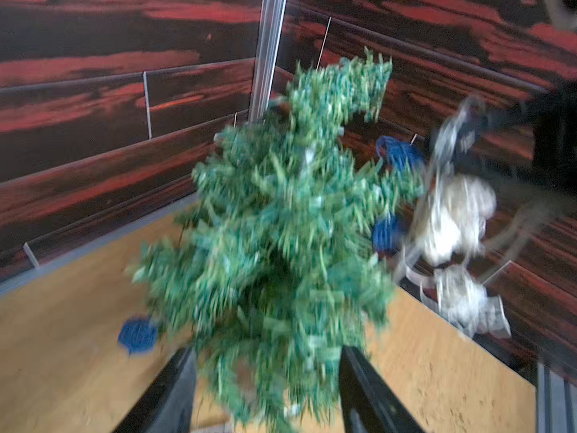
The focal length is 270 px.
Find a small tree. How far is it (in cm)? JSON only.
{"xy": [276, 282], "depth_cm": 18.3}
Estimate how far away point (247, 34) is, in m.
0.542
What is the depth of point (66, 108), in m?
0.361
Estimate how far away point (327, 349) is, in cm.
15.5
